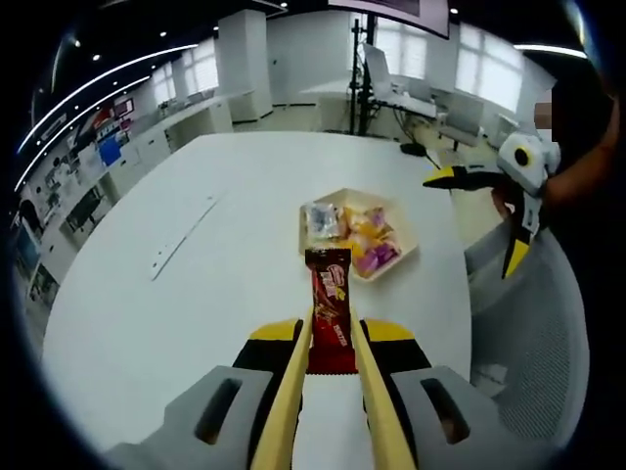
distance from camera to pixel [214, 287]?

From the viewpoint of this photo, pixel [214, 287] is 303 mm away.

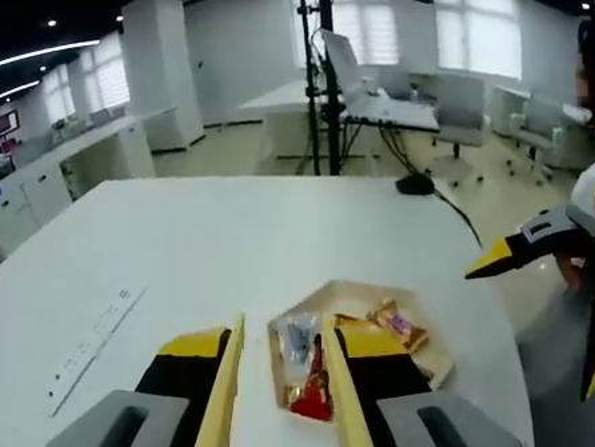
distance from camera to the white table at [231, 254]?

From the viewpoint of this photo, the white table at [231, 254] is 500 mm away.

